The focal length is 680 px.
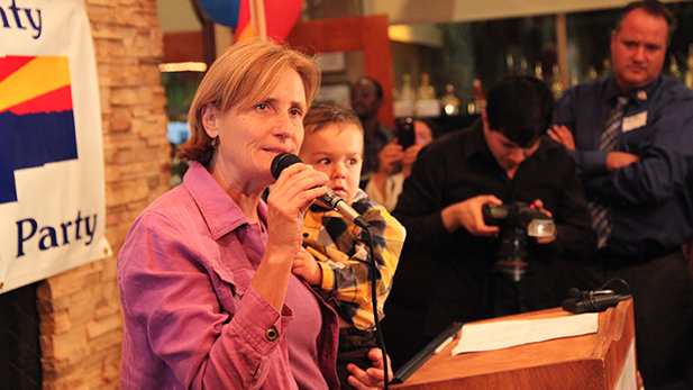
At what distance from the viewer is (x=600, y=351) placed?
1.62 meters

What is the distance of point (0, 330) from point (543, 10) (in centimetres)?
538

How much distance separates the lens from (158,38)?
3.07 metres

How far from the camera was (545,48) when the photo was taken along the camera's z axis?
6.45 meters

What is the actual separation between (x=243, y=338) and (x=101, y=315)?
1697 mm

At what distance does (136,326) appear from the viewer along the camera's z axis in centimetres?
132

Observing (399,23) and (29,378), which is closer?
(29,378)

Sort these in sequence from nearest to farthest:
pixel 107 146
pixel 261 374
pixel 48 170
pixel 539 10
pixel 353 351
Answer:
pixel 261 374 → pixel 353 351 → pixel 48 170 → pixel 107 146 → pixel 539 10

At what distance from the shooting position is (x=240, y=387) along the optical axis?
4.01 feet

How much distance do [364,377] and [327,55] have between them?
5392mm

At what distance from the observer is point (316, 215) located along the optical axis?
1909 mm

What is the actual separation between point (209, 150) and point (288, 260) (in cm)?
38

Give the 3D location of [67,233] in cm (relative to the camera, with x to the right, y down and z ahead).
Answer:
(-96, 13, 235)

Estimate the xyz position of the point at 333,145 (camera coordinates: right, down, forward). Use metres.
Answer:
(-0.04, -0.14, 1.92)

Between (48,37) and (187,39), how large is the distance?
13.8ft

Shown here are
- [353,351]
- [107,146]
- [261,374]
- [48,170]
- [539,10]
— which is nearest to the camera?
[261,374]

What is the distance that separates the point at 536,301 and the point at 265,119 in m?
1.60

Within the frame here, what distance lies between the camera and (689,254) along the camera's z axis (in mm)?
3654

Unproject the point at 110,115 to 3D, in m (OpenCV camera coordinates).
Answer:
(-0.95, -0.32, 2.74)

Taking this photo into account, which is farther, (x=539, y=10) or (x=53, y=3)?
(x=539, y=10)

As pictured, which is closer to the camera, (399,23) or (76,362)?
(76,362)

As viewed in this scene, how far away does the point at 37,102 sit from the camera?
2.20m

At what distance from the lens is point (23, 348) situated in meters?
2.31
